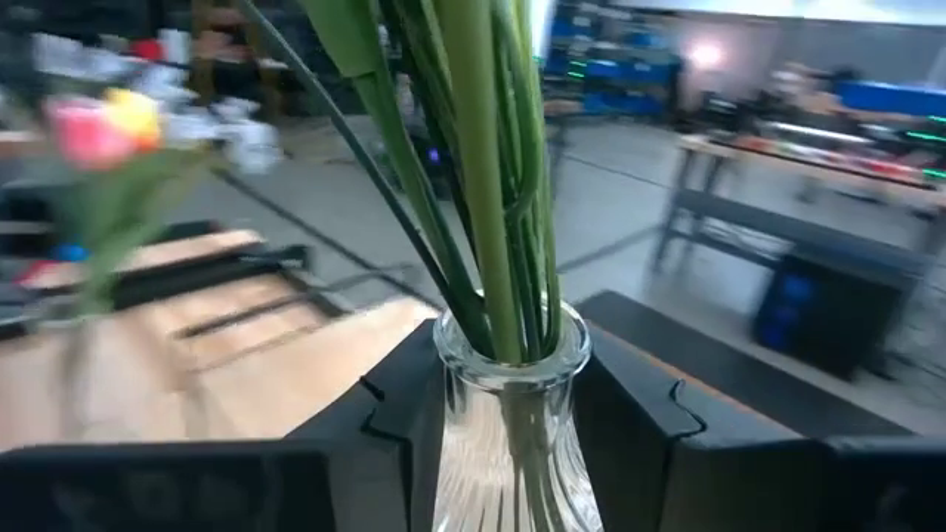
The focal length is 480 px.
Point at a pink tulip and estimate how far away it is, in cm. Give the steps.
Position in the image: (96, 147)
Edge pixels: (63, 153), (106, 116)
Size in the image = √((106 - 63)² + (153 - 116)²) = 57 px
Physical size ≈ 3.3 cm
Depth = focal length × physical size / size in the image = 480 × 3.3 / 57 = 27.8 cm
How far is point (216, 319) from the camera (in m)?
0.640
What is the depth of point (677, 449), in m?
0.062
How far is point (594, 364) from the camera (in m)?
0.087
